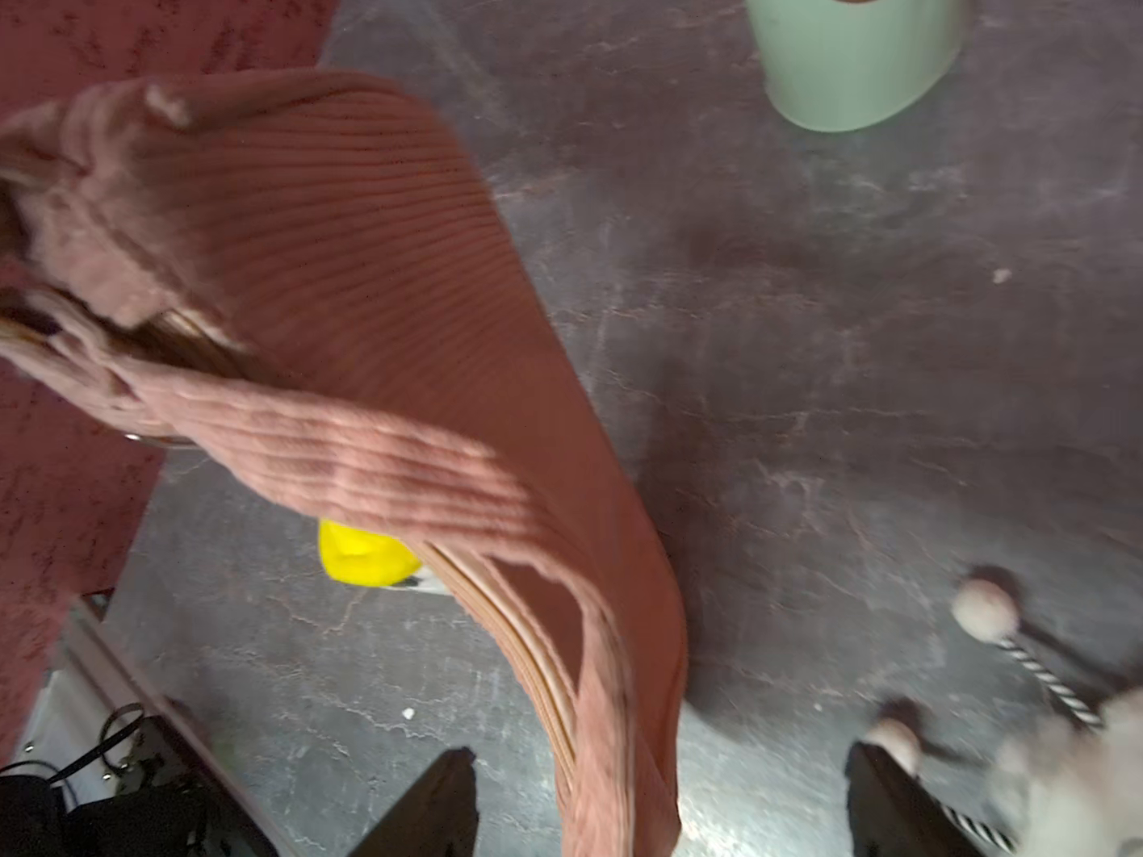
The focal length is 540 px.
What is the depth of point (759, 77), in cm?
32.5
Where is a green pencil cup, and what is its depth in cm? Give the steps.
Position in the image: (854, 55)
Endpoints: (762, 64), (950, 64)
Span in the image = 950 - 762 = 188 px
Real span ~ 9.3 cm
Distance from the camera = focal length * real span / span in the image = 540 * 9.3 / 188 = 26.7 cm
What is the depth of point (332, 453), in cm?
9.8
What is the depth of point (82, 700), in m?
0.51
